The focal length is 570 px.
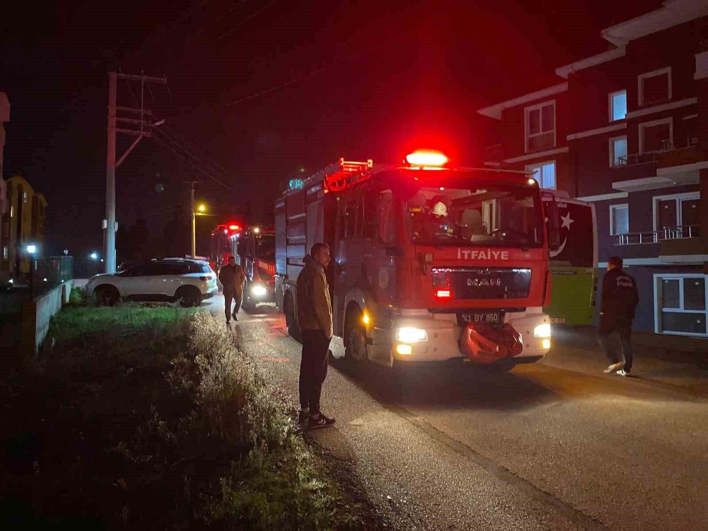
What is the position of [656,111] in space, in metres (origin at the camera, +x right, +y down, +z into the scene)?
(10.60, -5.41, 20.14)

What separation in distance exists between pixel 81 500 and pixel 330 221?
21.0ft

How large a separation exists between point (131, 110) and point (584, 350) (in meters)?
20.5

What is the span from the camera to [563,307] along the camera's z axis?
44.2 ft

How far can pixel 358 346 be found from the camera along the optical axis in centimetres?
845

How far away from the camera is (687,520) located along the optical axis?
384cm

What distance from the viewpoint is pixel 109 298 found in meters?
18.6

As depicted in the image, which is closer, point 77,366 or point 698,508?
point 698,508

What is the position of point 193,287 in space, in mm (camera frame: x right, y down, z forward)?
(-5580, 762, 19969)

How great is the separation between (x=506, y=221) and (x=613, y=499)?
14.6ft

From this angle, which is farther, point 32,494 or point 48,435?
point 48,435

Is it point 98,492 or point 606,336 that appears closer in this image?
point 98,492

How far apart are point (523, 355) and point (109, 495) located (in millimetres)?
5474

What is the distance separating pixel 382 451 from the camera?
517 centimetres

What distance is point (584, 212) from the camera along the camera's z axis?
586 inches

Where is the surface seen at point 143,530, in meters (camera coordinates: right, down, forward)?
(-1.24, 1.57, 3.39)

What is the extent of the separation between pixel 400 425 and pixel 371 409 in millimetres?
744

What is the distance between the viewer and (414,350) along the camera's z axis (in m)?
7.19

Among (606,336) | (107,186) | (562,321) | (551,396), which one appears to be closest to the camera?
(551,396)

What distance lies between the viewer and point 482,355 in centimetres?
725

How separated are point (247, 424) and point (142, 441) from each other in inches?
36.4

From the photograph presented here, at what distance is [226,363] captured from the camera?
7949 millimetres

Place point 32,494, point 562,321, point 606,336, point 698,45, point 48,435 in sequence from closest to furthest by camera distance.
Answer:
point 32,494
point 48,435
point 606,336
point 562,321
point 698,45
